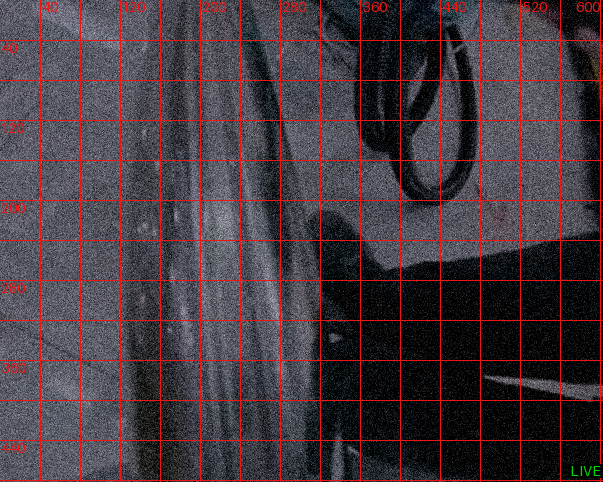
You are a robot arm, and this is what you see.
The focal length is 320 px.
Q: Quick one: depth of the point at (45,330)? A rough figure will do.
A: about 0.29 metres
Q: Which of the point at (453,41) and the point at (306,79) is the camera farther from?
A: the point at (453,41)
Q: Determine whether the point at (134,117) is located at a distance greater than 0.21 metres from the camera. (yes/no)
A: yes
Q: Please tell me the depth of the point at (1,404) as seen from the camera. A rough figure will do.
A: about 0.24 metres
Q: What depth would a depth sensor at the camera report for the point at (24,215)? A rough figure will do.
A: about 0.30 metres
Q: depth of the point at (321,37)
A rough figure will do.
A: about 0.57 metres
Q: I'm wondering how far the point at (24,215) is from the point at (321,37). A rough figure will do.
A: about 0.57 metres
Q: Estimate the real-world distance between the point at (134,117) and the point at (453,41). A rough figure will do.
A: about 0.78 metres
